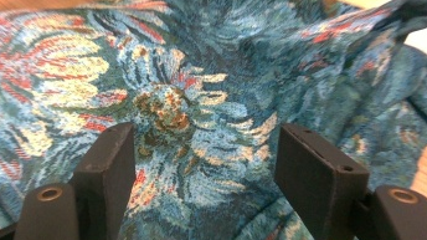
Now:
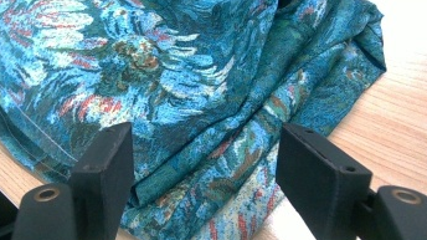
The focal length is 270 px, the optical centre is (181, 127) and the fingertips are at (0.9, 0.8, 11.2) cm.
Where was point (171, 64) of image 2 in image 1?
[204, 120]
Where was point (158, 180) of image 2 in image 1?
out of view
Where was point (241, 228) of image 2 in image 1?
out of view
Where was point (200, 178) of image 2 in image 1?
out of view
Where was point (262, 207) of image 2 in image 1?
out of view
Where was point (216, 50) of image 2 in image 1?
[250, 98]
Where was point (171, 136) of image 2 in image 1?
[214, 227]
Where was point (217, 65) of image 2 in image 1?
[253, 119]
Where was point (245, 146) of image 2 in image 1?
[300, 235]
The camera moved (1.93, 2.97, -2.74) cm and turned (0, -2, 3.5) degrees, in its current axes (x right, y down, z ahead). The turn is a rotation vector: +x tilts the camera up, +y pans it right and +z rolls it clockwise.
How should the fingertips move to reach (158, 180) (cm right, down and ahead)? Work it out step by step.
Same point in image 1: out of view, so can't triangulate
Depth by eye ≈ 11.1 cm
Right of the camera = (x - centre x) * depth / focal length = (158 - 181) * 11.1 / 270 = -0.9 cm
Down from the camera = (y - centre y) * depth / focal length = (180 - 127) * 11.1 / 270 = 2.2 cm
From the fingertips = (right, down, depth) - fingertips = (-0.9, 2.2, 11.1) - (0.9, 0.8, 11.2) = (-1.8, 1.4, -0.1) cm
Between the fingers? maybe
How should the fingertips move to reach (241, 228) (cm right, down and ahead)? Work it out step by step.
Same point in image 1: out of view, so can't triangulate
Depth by eye ≈ 10.4 cm
Right of the camera = (x - centre x) * depth / focal length = (241 - 181) * 10.4 / 270 = 2.3 cm
Down from the camera = (y - centre y) * depth / focal length = (228 - 127) * 10.4 / 270 = 3.9 cm
From the fingertips = (right, down, depth) - fingertips = (2.3, 3.9, 10.4) - (0.9, 0.8, 11.2) = (1.4, 3.1, -0.8) cm
Between the fingers? no
